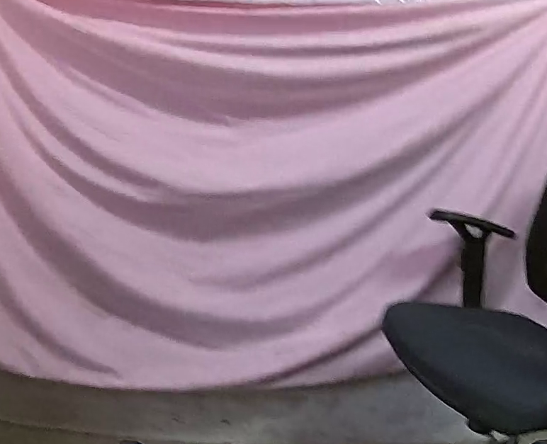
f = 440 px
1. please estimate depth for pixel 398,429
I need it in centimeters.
113.0cm
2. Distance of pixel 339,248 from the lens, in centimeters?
102.9cm
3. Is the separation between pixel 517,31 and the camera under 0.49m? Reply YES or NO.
NO
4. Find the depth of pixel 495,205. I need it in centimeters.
101.9cm
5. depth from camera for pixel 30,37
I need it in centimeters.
92.7cm
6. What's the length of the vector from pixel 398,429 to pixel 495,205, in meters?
0.703m
